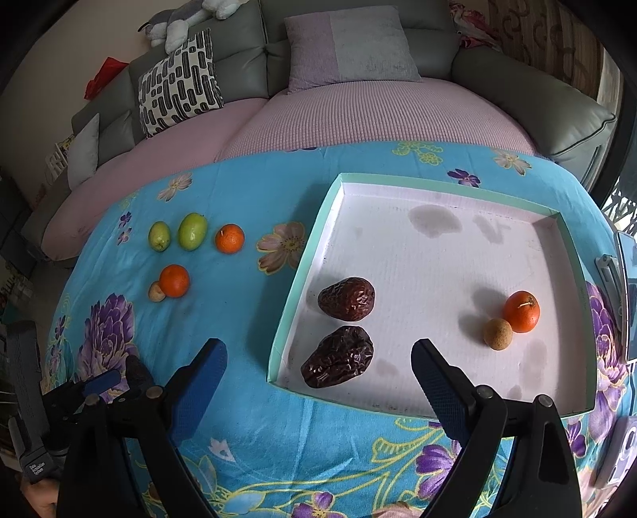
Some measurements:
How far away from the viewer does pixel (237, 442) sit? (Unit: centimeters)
About 15.9 cm from the camera.

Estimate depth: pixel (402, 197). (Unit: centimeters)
Roughly 25.8 cm.

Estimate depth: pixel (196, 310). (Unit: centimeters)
Pixel (196, 310) sits about 23.7 cm away.

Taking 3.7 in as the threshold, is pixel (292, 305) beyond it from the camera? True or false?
True

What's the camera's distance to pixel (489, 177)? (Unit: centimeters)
It's 26.2 cm away.

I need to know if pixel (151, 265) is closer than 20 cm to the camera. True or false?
False

